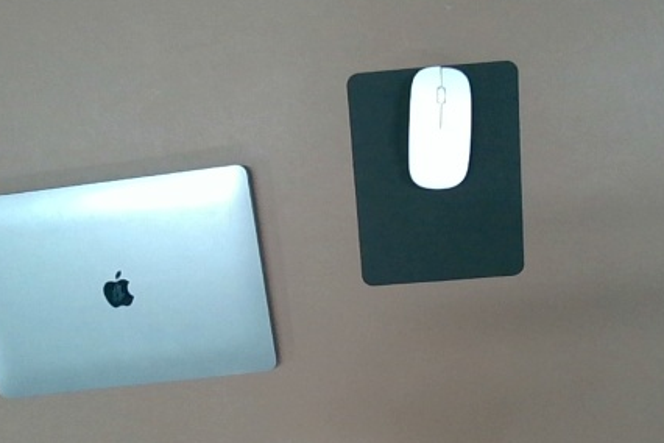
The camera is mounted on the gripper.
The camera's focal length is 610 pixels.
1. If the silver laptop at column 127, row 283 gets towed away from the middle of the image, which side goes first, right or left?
Left.
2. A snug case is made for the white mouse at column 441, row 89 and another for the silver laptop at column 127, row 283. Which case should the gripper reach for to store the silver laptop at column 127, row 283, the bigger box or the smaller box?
The bigger box.
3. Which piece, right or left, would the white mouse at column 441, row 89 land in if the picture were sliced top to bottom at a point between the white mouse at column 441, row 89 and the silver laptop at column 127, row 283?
Right.
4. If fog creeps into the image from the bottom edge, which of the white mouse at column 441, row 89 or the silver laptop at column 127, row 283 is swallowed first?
The silver laptop.
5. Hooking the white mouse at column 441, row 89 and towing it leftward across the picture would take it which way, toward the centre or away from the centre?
Toward the centre.
